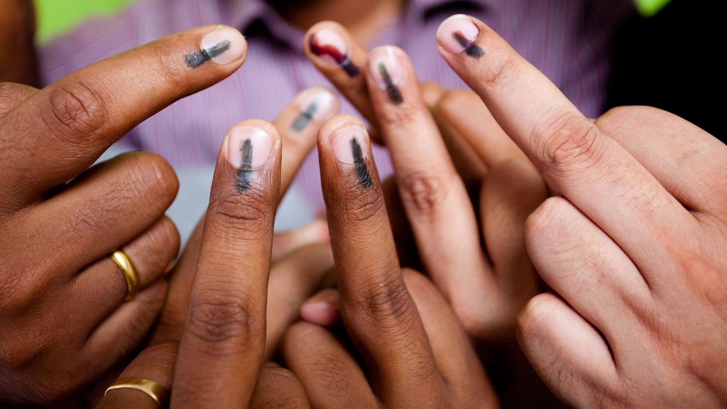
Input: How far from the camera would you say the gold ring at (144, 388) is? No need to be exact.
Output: 0.17 m
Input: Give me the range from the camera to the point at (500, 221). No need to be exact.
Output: 0.23 m
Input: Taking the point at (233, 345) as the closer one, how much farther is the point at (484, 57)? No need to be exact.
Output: 0.03 m
